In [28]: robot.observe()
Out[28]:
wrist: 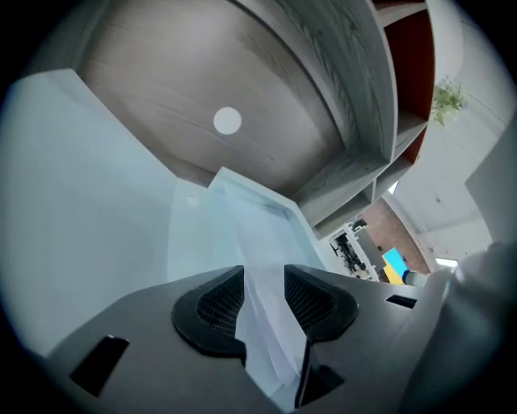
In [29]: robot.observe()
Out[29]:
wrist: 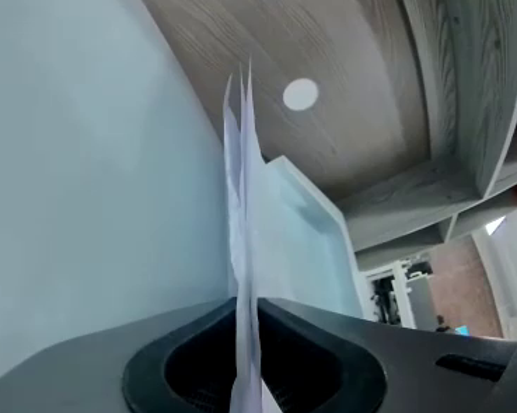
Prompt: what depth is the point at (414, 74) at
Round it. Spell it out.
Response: Twenty-three centimetres

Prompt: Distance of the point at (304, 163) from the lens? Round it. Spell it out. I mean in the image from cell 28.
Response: Thirty-two centimetres

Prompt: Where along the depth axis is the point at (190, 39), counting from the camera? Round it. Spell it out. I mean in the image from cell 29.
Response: Nineteen centimetres

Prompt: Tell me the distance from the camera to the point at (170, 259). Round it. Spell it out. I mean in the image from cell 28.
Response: Eleven centimetres

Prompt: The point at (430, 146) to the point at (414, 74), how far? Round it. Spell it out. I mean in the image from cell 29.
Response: Eighteen centimetres

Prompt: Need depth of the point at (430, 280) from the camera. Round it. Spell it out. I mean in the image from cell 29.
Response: One hundred eighty-four centimetres

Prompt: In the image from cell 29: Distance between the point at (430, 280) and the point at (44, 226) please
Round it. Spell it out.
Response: Two hundred seventy centimetres

